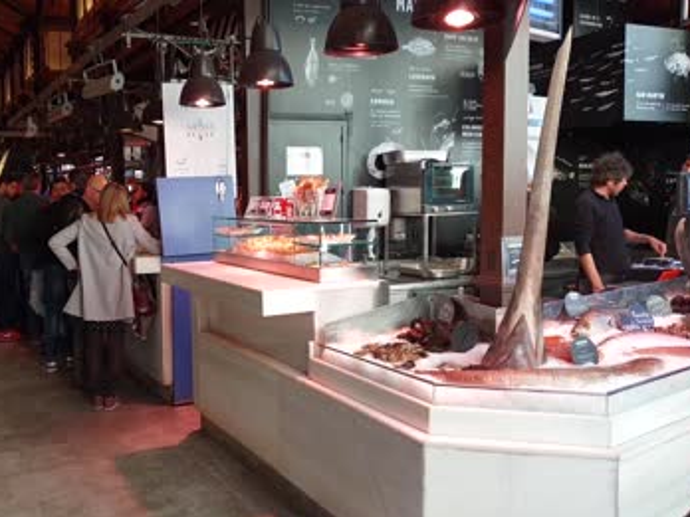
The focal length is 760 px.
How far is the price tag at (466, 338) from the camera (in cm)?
319.9
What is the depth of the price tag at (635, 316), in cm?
333.4
